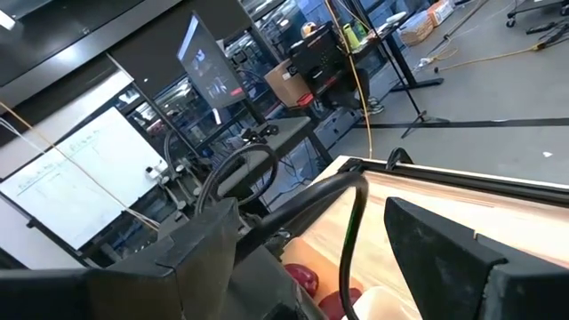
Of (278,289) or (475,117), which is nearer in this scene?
(278,289)

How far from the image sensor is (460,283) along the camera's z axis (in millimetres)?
67

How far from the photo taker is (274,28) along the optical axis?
3.902 meters

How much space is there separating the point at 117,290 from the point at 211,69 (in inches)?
47.89

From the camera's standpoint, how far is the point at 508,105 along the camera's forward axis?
2175mm

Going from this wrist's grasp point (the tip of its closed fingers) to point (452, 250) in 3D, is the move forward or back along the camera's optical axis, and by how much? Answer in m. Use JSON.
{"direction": "back", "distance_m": 0.039}

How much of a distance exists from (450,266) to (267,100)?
3.692 metres

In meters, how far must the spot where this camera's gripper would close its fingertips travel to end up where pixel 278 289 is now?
0.080

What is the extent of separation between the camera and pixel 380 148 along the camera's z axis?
286.7cm

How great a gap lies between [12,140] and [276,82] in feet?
8.764

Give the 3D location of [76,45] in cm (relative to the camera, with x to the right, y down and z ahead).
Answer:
(-233.4, -124.6, 309.5)

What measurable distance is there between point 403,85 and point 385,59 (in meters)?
0.836

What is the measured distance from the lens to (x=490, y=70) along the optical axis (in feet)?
9.021

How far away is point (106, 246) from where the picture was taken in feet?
10.268

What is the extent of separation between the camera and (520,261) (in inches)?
2.44

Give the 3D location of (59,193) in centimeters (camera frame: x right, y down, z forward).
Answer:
(-233.8, 32.5, 287.7)

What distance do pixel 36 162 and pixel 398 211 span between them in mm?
3723

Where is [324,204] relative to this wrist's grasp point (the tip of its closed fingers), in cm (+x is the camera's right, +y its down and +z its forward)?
(7.9, 10.3, 69.3)

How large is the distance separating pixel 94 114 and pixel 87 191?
2.765ft

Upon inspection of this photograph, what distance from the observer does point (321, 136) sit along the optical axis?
3.736 m

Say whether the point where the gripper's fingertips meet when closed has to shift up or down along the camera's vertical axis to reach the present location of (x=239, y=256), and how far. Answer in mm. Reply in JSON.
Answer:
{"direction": "down", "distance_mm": 18}

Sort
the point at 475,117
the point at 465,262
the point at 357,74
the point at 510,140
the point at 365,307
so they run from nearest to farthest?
the point at 465,262
the point at 365,307
the point at 510,140
the point at 475,117
the point at 357,74

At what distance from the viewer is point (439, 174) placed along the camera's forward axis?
0.611m

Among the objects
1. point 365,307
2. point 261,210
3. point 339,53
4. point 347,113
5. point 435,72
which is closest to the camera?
point 365,307

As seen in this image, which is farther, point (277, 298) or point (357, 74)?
point (357, 74)

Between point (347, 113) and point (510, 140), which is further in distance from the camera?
point (347, 113)

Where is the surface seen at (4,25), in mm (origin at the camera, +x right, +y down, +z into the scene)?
(-2496, -1179, 2507)
